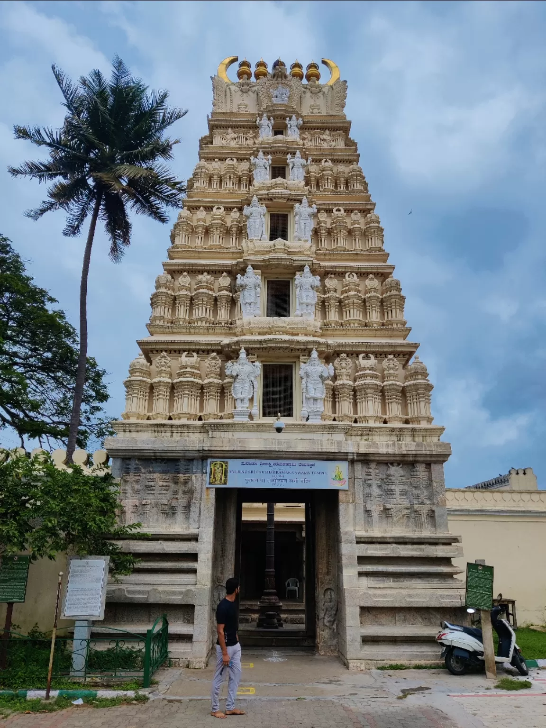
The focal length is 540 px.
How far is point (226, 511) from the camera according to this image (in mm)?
13742

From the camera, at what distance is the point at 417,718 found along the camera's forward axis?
25.6 ft

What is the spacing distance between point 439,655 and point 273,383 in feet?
24.8

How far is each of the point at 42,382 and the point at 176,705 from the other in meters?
18.5

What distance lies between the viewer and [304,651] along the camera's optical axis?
1327cm

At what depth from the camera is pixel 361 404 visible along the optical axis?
14.4 metres

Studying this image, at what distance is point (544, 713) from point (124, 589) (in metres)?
8.05

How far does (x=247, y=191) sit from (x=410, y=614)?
1370cm

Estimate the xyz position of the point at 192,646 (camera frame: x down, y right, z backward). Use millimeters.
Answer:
(5867, -1680, -11234)

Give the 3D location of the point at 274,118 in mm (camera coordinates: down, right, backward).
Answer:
(-9286, 63, -20422)

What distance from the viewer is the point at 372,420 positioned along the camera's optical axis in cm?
1410

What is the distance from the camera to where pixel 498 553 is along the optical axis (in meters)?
16.5

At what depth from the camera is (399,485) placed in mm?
13102

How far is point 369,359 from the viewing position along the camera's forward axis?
1498cm

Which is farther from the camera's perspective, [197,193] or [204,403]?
[197,193]

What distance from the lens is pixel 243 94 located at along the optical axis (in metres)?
21.6

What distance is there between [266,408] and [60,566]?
627 cm

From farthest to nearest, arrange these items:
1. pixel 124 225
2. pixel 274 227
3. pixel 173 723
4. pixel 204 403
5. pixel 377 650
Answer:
pixel 124 225 → pixel 274 227 → pixel 204 403 → pixel 377 650 → pixel 173 723

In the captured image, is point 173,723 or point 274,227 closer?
point 173,723

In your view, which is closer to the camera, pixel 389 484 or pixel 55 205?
pixel 389 484

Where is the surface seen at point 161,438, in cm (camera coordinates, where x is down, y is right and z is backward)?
(183, -274, -1332)

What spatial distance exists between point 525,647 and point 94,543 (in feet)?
33.3

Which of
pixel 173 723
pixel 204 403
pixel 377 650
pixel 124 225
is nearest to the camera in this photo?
pixel 173 723
